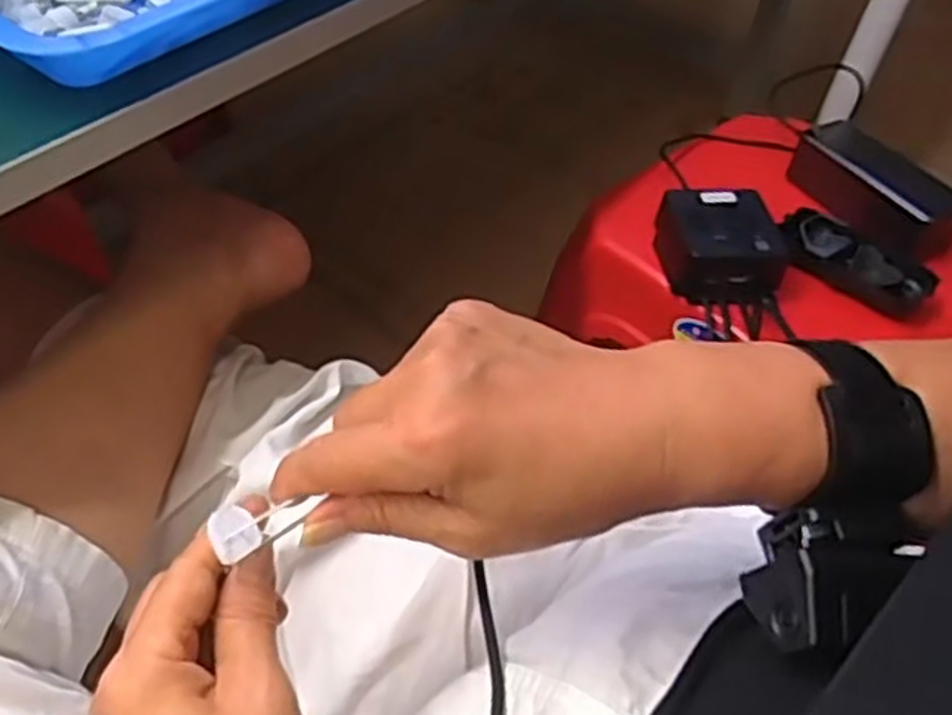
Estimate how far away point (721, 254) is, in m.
0.648
